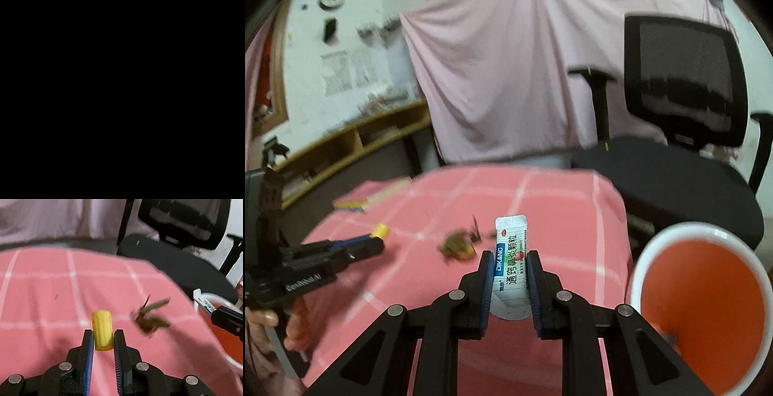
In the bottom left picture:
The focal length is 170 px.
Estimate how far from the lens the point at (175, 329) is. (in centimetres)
Close to 22.2 centimetres.
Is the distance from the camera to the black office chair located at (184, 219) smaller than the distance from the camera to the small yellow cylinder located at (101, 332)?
no
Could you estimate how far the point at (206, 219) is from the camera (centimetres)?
Close to 70.4 centimetres.
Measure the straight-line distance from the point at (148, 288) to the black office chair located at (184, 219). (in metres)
About 0.666 metres.
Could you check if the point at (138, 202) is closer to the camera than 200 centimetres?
yes
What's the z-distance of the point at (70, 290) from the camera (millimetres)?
About 223 millimetres from the camera.
